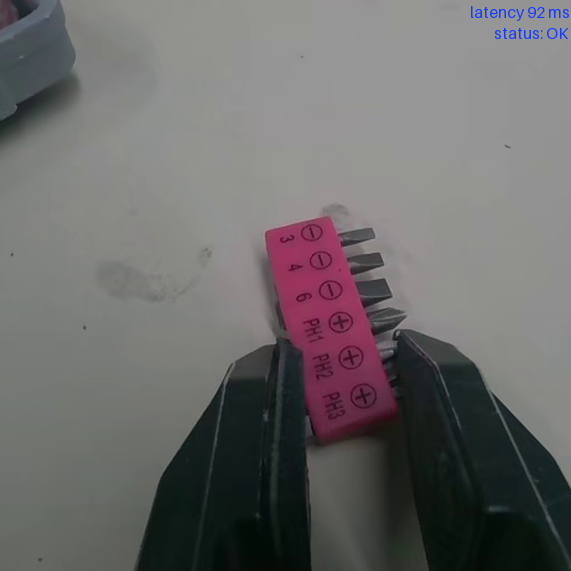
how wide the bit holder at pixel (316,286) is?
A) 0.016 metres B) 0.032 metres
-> A) 0.016 metres
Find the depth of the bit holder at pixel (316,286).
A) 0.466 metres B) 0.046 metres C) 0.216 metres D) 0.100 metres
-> D) 0.100 metres
